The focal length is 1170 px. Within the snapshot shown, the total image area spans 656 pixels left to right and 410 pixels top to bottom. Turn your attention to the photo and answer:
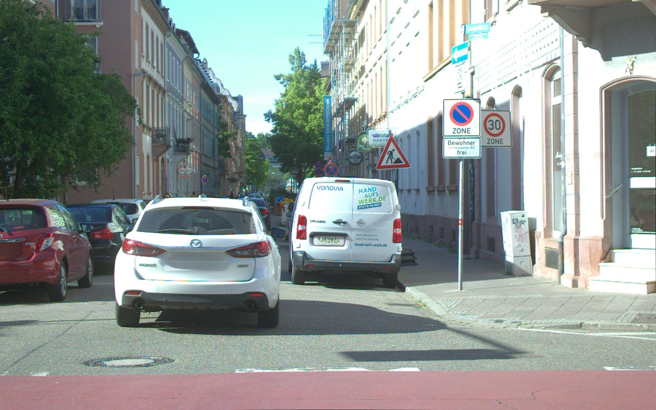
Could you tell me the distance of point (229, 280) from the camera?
1205cm

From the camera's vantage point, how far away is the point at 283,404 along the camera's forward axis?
26.0 feet

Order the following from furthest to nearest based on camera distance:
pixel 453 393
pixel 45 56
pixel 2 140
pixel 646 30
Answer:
pixel 45 56
pixel 2 140
pixel 646 30
pixel 453 393

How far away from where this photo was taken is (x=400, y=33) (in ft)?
153

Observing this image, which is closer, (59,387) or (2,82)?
(59,387)

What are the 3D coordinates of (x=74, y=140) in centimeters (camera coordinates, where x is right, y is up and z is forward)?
(-638, 151, 2971)

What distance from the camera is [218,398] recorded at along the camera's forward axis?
8285 mm

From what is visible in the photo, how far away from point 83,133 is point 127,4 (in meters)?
26.2

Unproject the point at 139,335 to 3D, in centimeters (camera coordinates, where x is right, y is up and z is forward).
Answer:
(-193, -139, 1219)

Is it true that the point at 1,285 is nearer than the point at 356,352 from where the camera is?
No

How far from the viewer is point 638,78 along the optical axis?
1673 cm

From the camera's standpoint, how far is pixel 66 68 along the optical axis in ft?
95.9

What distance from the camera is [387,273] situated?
67.2 feet

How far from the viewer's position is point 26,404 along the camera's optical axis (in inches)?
317

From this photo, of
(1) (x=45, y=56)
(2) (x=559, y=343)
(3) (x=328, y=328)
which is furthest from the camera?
(1) (x=45, y=56)

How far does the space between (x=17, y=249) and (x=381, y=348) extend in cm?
725

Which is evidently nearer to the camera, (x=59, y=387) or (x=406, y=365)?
(x=59, y=387)

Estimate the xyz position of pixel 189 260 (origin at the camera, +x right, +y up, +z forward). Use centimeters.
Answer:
(-141, -61, 1211)

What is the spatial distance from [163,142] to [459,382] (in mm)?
57216

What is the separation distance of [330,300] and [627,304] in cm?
426

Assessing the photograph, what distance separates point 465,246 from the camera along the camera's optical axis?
2979 cm

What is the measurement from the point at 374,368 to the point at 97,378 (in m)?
2.27

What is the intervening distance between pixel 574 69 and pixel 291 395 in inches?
428
